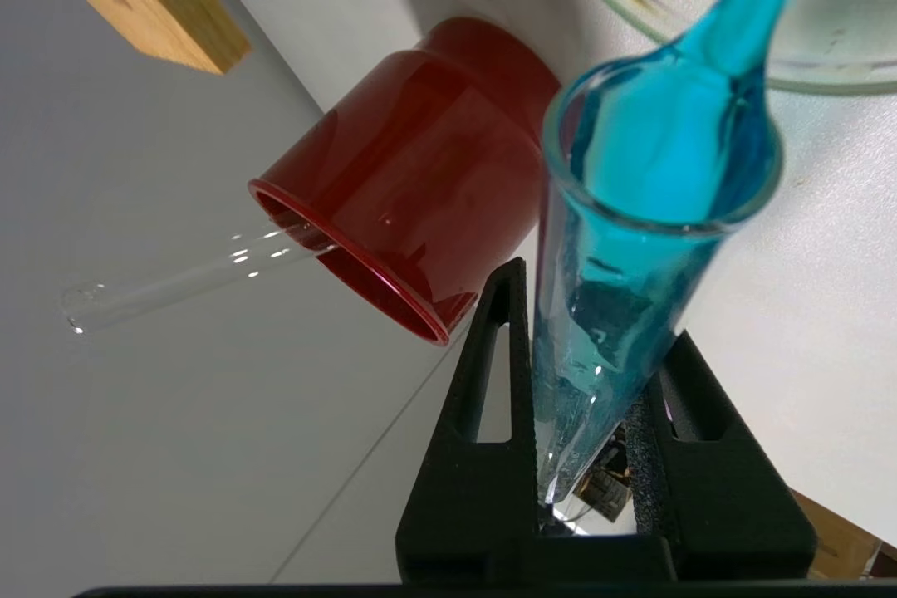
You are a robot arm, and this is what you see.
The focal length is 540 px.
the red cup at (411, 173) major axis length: 0.114 meters
